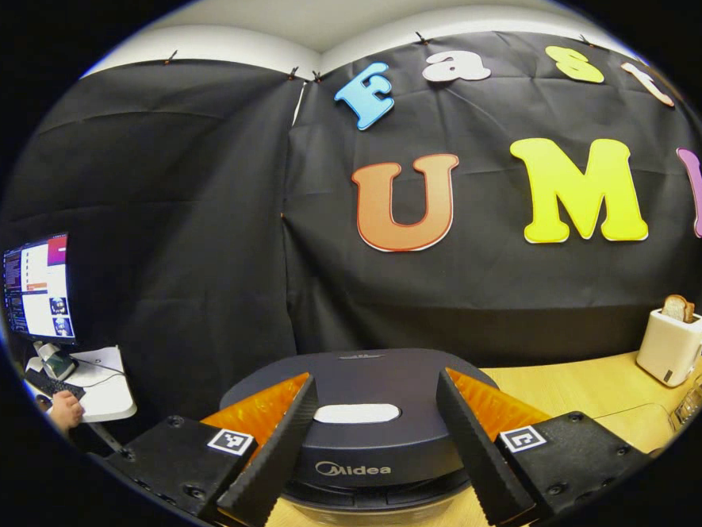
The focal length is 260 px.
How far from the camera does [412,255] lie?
0.609 metres

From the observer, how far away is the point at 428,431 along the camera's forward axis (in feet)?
0.338

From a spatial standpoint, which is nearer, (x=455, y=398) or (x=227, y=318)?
(x=455, y=398)

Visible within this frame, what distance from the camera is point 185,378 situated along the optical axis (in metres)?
0.632

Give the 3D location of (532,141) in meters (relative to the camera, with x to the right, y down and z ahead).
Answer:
(0.410, -0.336, 0.409)

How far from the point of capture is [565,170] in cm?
36.7

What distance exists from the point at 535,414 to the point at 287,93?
1.240m

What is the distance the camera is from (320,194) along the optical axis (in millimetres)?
759

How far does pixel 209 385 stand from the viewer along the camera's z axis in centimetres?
66.9

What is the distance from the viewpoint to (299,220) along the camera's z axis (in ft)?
2.567

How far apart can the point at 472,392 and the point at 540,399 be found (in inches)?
16.08

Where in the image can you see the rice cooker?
(358, 429)

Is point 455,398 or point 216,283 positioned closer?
point 455,398

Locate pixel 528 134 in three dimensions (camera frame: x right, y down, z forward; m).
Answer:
(0.407, -0.361, 0.413)

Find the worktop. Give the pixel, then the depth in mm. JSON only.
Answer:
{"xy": [573, 386], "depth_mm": 300}

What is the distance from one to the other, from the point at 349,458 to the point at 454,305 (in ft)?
1.688

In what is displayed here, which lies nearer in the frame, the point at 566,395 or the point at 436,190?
the point at 566,395

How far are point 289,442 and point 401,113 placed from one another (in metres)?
0.846

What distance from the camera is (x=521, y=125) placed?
42.2 cm
